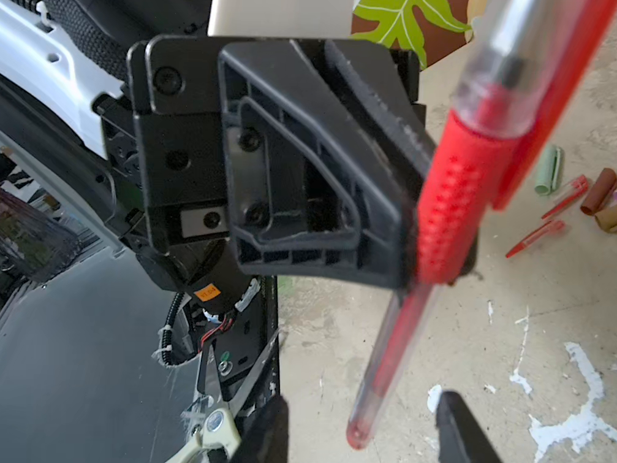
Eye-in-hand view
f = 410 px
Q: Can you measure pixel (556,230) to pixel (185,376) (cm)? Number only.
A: 37.2
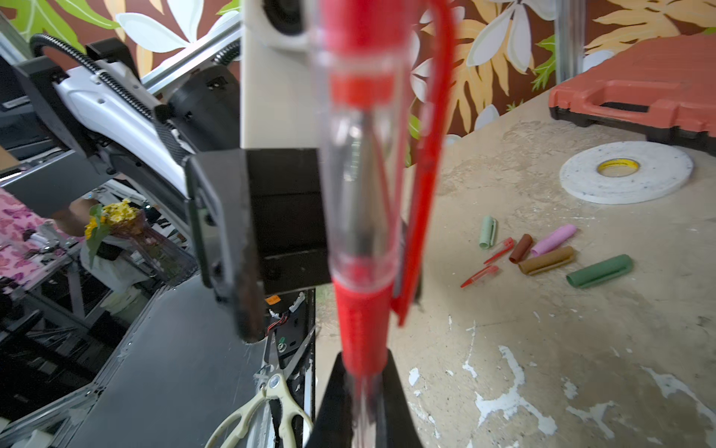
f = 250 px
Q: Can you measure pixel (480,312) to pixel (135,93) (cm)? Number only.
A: 42.7
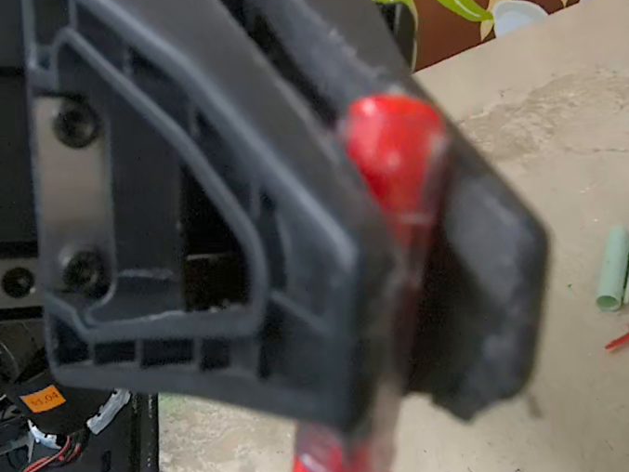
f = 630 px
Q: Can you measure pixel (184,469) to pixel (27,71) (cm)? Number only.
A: 31.2
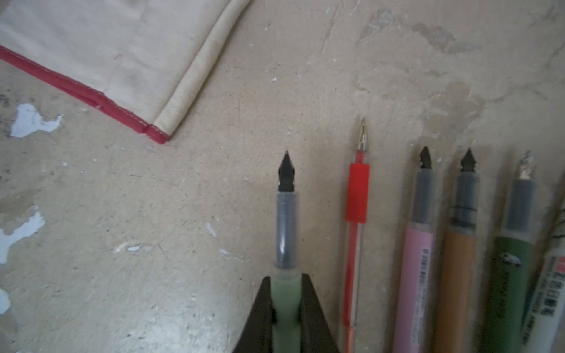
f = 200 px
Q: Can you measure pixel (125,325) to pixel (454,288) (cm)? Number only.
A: 16.9
